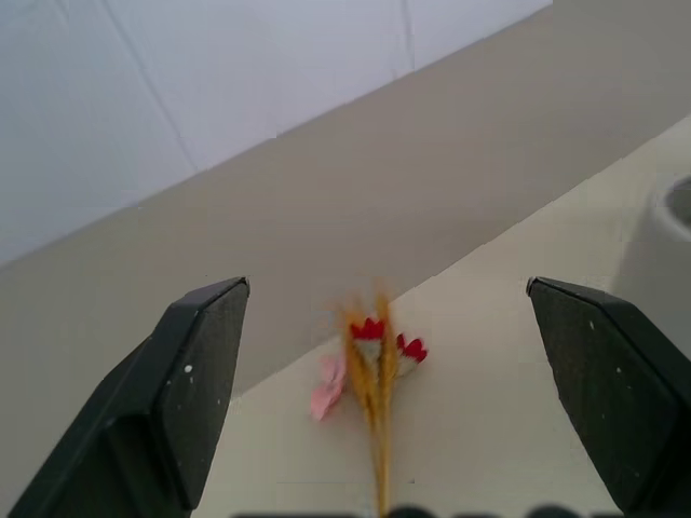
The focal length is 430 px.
In the actual world, the point at (673, 484) is how far from the point at (256, 384) in cm? Round it.

I'd say 28 cm.

In the actual world, the point at (634, 317) is how far from the point at (172, 193) in cm? Round it.

I'd say 60 cm.

In the actual world, the point at (188, 52) is how far from the point at (112, 39) in cm? Round it.

I'd say 8 cm.

What's the additional depth of the point at (188, 52) compared with the point at (256, 384) in cm? Round it.

My estimate is 22 cm.

Camera-to-point at (112, 39) range in cm? Round it.

Somewhere near 49 cm.

Which is nearest the camera out of the point at (634, 317) and the point at (172, 193)?

Pretty sure it's the point at (634, 317).

